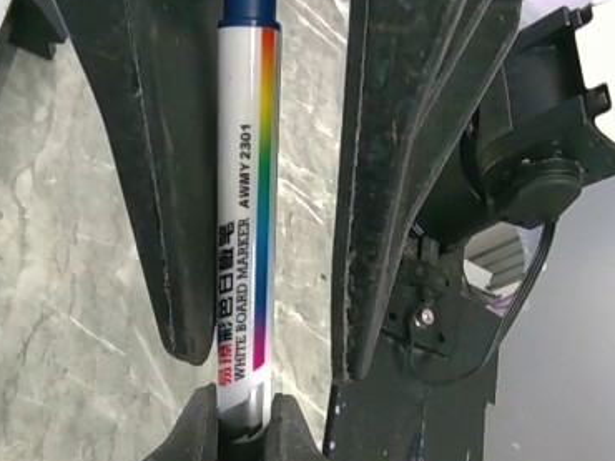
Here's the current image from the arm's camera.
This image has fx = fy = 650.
From the end effector fingertips to the marker it is 6.5cm.
